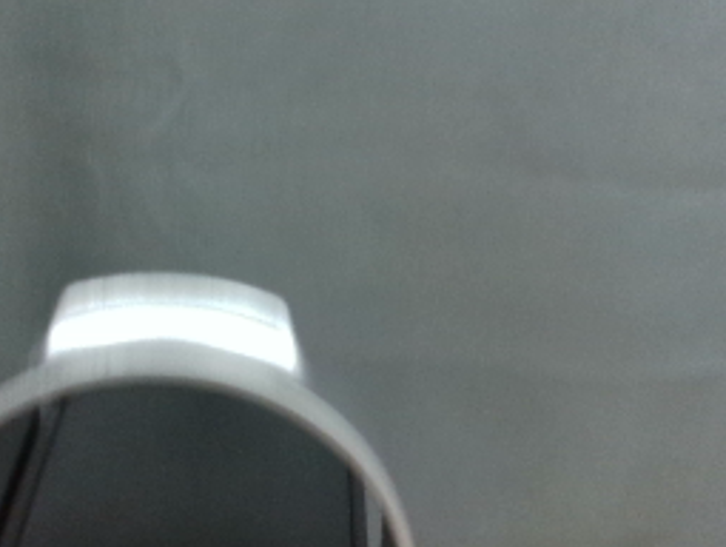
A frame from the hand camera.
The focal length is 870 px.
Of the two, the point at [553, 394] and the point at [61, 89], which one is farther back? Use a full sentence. For the point at [553, 394] versus the point at [61, 89], the deeper object is the point at [553, 394].
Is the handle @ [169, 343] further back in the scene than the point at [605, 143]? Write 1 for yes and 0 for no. 0
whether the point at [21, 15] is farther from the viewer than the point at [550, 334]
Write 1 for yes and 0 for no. 0
